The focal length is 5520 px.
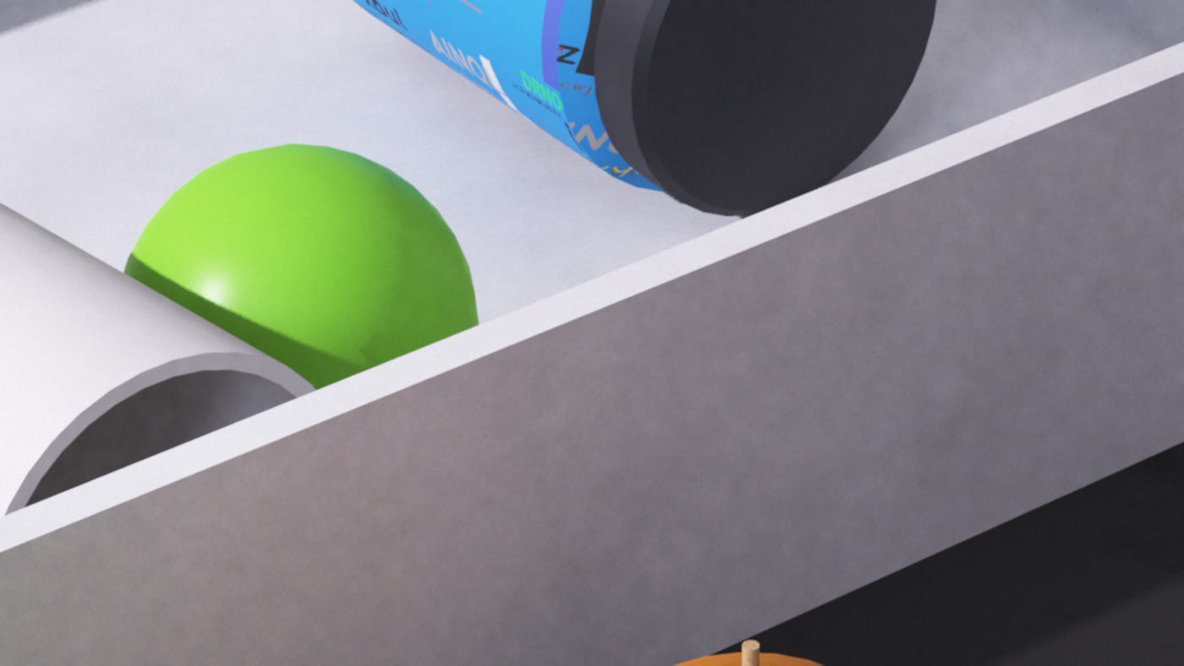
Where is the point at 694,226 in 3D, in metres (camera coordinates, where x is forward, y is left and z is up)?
(1.010, -0.019, 0.019)

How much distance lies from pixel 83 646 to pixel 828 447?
0.469 ft

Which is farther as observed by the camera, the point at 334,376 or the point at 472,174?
the point at 472,174

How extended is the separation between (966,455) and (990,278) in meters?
0.033

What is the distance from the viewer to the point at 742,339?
87.4 centimetres

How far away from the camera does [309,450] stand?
82.6cm

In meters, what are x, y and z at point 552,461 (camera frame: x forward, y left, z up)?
(0.859, 0.006, -0.020)

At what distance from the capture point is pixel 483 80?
1018 mm

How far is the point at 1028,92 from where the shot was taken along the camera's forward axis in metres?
1.051

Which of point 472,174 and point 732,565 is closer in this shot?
point 732,565

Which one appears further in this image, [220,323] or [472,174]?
[472,174]

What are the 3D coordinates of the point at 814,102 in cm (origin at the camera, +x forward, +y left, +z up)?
(100.0, -4.0, 4.2)

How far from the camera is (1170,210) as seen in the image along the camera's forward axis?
3.033ft

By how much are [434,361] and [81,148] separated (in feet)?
0.703

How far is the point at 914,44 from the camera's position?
1010 millimetres

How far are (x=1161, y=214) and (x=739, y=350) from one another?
9.0cm

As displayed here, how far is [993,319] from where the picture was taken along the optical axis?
90.9 cm

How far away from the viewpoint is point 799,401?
0.888 m

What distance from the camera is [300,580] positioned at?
83.7 cm

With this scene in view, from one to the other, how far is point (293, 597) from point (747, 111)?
0.615 feet

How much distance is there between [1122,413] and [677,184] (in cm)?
9.8
